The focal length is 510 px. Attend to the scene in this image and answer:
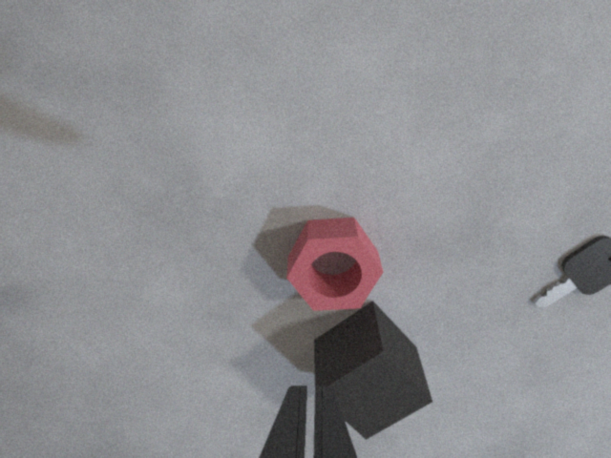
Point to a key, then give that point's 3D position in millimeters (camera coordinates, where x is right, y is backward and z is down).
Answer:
(582, 271), at (137, -252, 21)

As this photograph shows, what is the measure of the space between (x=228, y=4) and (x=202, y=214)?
0.093 meters

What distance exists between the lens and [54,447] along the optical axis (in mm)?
314

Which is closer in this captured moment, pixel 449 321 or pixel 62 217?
pixel 62 217

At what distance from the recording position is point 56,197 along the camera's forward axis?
0.238 m

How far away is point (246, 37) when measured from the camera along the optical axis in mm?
206

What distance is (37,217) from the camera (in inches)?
9.56

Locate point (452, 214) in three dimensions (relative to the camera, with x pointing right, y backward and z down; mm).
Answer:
(70, -242, -7)

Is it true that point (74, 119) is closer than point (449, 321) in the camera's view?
Yes

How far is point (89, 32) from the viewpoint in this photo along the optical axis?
20.6 centimetres

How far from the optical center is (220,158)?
0.753 feet

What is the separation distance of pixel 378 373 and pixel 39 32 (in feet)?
0.673

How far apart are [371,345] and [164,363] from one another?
120mm

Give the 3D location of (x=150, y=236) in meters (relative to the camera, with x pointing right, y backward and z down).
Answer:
(-0.075, -0.247, 0.003)

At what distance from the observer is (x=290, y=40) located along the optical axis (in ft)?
0.679

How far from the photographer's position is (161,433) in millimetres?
308

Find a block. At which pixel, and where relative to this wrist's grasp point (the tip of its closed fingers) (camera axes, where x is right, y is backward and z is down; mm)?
[371,370], offset (29, -93, 20)

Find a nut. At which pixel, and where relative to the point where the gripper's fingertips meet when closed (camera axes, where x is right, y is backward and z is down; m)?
(336, 285), offset (0.014, -0.107, -0.017)

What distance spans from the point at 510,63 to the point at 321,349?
0.161 m

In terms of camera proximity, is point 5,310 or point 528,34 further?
point 5,310
